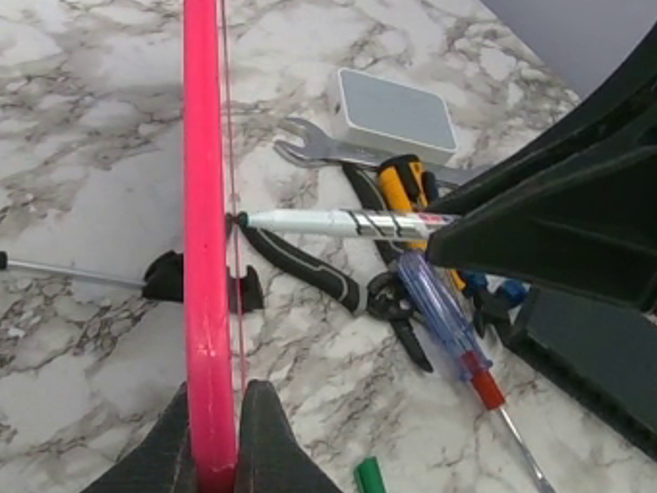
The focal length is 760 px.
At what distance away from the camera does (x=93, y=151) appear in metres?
0.493

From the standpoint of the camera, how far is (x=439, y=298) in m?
0.519

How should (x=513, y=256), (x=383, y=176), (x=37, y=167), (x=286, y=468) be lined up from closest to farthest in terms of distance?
1. (x=286, y=468)
2. (x=513, y=256)
3. (x=37, y=167)
4. (x=383, y=176)

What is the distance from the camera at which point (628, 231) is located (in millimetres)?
277

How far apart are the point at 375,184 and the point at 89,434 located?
0.974ft

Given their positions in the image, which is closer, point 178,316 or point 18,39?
point 178,316

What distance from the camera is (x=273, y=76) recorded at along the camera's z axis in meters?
0.623

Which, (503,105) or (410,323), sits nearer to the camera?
(410,323)

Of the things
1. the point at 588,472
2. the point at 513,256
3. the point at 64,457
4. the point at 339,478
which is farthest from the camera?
the point at 588,472

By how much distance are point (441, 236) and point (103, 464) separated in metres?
0.216

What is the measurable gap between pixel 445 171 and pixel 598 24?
0.315 m

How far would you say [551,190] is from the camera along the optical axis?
0.265m

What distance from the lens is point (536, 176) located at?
0.272 metres

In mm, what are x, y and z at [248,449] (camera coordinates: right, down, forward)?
(-11, 29, 104)

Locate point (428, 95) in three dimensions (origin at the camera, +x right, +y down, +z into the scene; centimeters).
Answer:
(8.3, -12.7, 66.5)

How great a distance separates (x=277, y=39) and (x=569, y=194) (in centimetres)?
43.7

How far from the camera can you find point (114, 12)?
585 mm

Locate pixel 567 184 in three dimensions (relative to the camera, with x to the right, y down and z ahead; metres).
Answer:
(0.080, -0.020, 0.264)

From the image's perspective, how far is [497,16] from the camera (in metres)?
0.895

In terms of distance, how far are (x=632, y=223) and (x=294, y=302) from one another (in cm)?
25.7

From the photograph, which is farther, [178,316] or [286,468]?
[178,316]

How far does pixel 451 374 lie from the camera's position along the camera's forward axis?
20.34 inches

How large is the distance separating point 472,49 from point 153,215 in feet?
1.435
